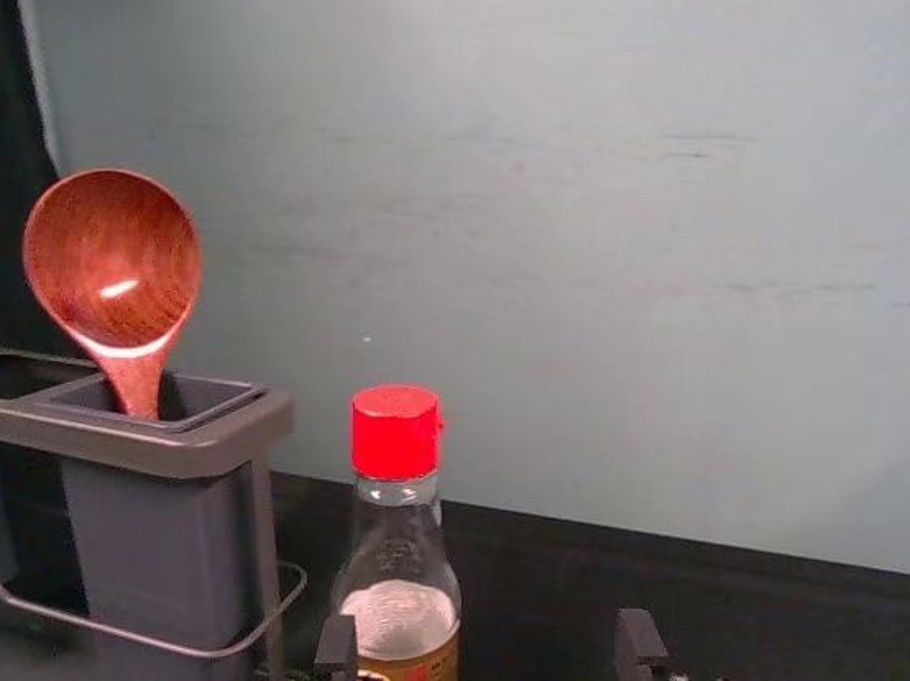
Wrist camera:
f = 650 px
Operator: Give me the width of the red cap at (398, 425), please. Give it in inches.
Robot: It's about 1.1 in across.
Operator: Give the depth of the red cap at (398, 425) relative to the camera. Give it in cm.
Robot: Depth: 19.8 cm.
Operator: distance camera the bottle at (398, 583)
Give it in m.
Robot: Roughly 0.219 m.
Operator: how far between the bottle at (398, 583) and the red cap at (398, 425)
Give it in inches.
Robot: About 2.3 in.
